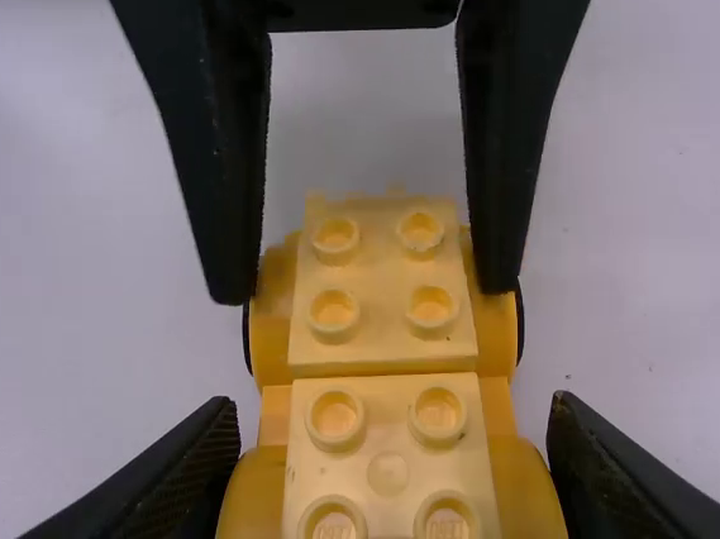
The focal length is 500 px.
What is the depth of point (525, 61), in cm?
7.8
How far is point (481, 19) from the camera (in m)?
0.089
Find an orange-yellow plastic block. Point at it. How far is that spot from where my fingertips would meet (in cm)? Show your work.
Where the fingertips would meet: at (391, 423), depth ≈ 9.5 cm
Orange-yellow plastic block: at (390, 453), depth ≈ 7.6 cm
Ahead = object depth − fingertip depth = 7.6 − 9.5 = -1.9 cm
Right of the fingertips ≈ 0.0 cm
Down from the fingertips ≈ -0.2 cm
Straight-line distance = √(ahead² + right² + down²) = √((-1.9)² + 0.0² + (-0.2)²) = 1.9 cm
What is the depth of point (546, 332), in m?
0.133
